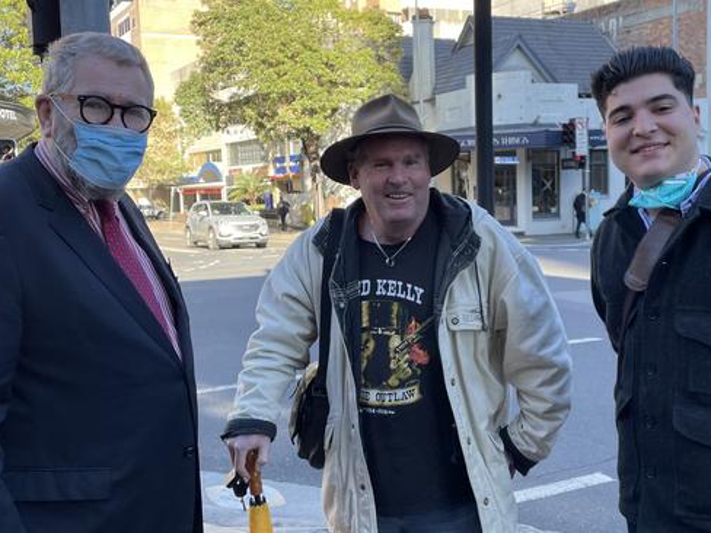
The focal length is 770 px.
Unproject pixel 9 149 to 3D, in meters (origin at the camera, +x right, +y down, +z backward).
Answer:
(-4.38, -1.49, -9.93)

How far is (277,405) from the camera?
2572mm

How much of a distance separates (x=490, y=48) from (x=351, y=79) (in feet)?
81.6

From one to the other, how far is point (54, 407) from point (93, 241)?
0.45 metres

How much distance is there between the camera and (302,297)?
2.65 metres

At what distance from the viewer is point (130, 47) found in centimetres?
224

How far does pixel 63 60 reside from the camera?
2159 millimetres

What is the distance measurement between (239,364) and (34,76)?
1798 cm

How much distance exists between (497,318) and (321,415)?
26.7 inches

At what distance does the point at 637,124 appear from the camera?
219 cm

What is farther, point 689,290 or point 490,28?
point 490,28

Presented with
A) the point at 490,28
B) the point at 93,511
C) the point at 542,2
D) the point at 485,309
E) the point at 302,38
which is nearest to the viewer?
the point at 93,511

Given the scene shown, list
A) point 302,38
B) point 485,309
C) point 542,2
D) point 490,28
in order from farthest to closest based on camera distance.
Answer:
point 542,2 → point 302,38 → point 490,28 → point 485,309

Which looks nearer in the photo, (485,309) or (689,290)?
(689,290)

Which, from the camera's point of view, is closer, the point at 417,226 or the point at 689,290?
the point at 689,290

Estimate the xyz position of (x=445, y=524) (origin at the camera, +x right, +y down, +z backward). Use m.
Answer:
(0.29, 0.83, -2.46)

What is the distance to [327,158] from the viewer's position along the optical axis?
9.15 ft

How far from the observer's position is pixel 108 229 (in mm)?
2270

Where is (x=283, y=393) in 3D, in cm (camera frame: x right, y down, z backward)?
(-24, 43, -258)

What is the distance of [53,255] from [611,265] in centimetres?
159

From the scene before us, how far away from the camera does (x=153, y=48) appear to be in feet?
226

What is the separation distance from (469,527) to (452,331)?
0.64 m

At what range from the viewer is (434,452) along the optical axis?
2.47 m
